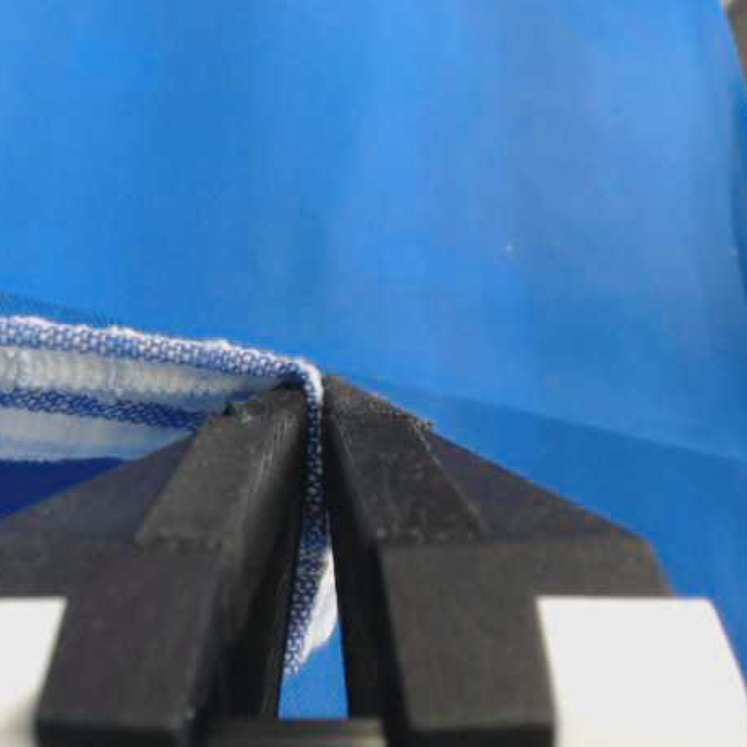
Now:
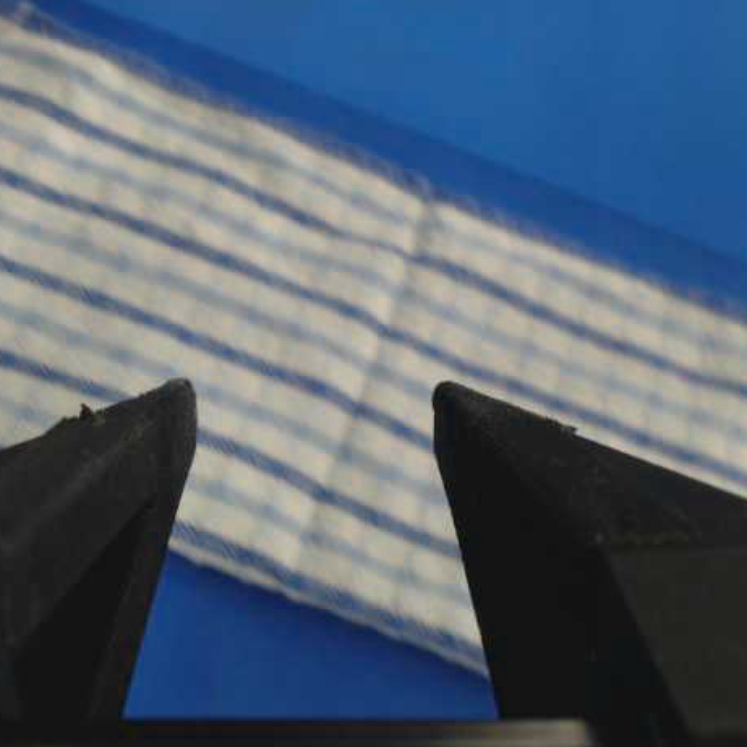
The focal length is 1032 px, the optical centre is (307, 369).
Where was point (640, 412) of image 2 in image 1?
out of view
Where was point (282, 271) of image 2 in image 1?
out of view
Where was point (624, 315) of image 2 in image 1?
out of view
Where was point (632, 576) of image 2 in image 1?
on the gripper
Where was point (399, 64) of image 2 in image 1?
out of view
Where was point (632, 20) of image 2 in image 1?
out of view
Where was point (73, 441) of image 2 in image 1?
on the gripper
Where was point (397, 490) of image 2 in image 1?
out of view
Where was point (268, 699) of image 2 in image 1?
out of view
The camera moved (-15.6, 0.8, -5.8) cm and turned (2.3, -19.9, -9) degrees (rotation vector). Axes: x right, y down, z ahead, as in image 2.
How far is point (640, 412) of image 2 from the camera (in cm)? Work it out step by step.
In image 1: out of view, so can't triangulate
Estimated depth ≈ 30.3 cm
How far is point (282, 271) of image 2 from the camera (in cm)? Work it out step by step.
In image 1: out of view, so can't triangulate
Estimated depth ≈ 31.1 cm
